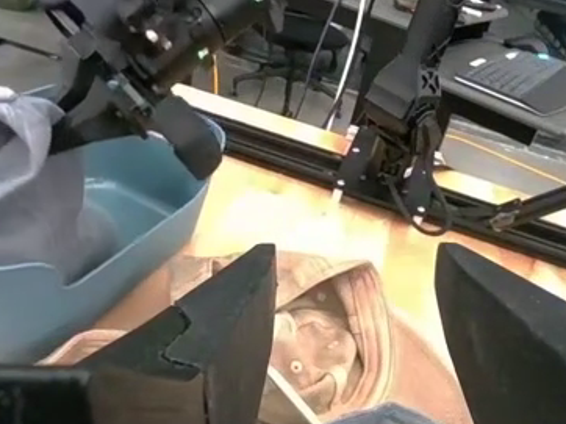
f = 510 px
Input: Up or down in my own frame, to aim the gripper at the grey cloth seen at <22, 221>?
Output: It's down in the gripper's frame.
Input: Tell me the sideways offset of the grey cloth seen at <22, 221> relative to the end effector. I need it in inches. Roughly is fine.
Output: Looks like 8 inches to the left.
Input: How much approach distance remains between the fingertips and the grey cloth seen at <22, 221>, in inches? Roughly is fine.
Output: 8 inches in the pointing direction.
